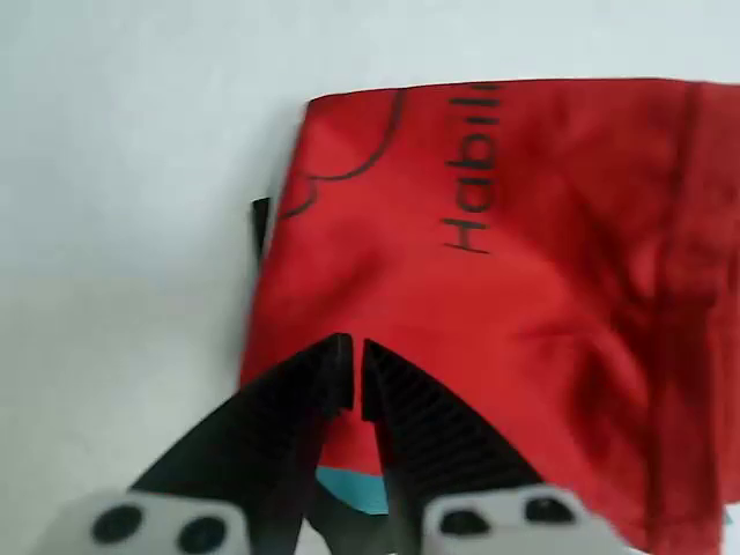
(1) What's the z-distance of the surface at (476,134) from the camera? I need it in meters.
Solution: 0.203 meters
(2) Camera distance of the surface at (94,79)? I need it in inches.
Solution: 9.8 inches
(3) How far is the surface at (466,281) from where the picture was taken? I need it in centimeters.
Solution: 19.9 centimeters
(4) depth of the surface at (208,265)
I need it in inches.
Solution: 9.3 inches
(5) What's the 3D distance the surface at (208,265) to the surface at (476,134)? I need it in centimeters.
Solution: 13.0 centimeters
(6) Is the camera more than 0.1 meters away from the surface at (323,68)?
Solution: Yes
